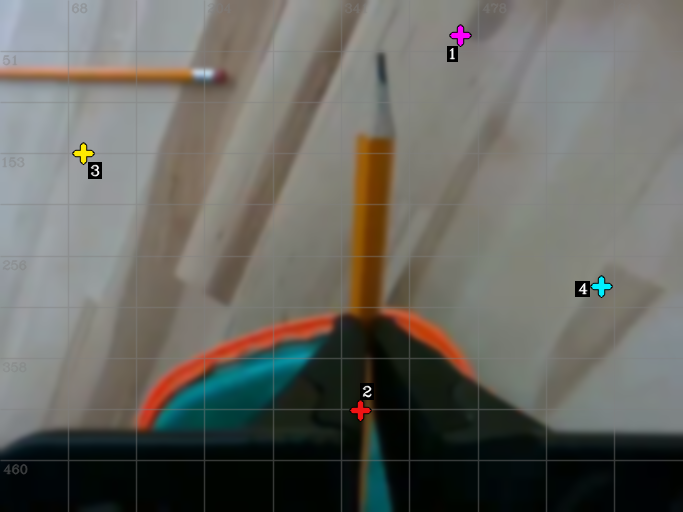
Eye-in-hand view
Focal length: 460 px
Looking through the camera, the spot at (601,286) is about 0.26 meters away.
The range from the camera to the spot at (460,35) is 0.25 meters.
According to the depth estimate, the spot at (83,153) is 0.31 meters from the camera.
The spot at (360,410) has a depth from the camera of 0.07 meters.
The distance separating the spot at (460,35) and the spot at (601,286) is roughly 0.16 meters.
